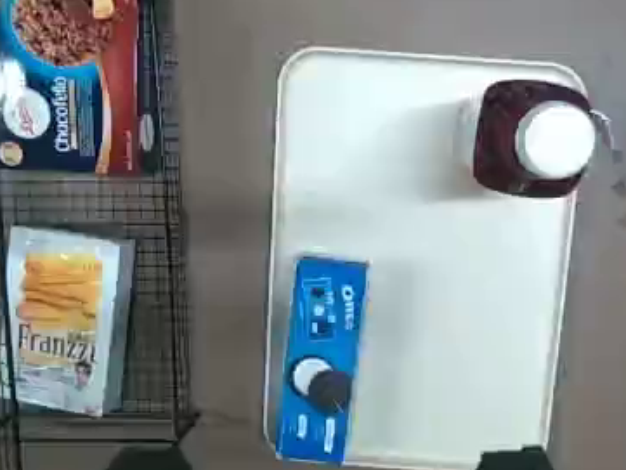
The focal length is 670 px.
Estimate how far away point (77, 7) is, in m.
0.524
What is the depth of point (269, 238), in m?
0.615
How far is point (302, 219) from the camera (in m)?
0.612
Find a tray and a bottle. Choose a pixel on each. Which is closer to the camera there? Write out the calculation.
Tray: pixel (467, 259), depth: about 61.3 cm
Bottle: pixel (529, 132), depth: about 34.9 cm
Compare the depths: 34.9 < 61.3
Answer: bottle
